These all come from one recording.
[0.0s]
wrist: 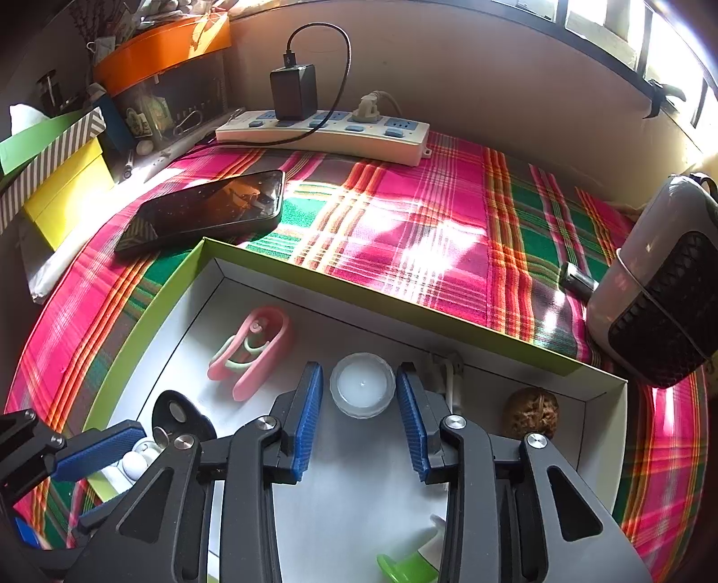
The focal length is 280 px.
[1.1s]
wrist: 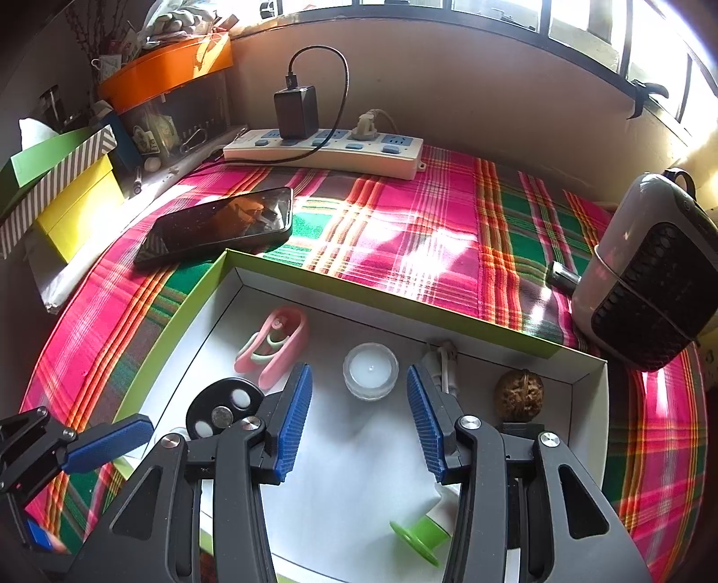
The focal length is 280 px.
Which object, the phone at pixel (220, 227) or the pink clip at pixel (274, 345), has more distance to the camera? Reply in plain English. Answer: The phone, by depth.
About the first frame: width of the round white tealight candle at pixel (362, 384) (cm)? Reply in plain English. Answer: Around 3 cm across.
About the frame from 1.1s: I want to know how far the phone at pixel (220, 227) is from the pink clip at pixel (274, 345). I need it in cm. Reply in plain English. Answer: My estimate is 14 cm.
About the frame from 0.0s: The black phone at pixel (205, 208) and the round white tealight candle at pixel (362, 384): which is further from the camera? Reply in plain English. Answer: Probably the black phone.
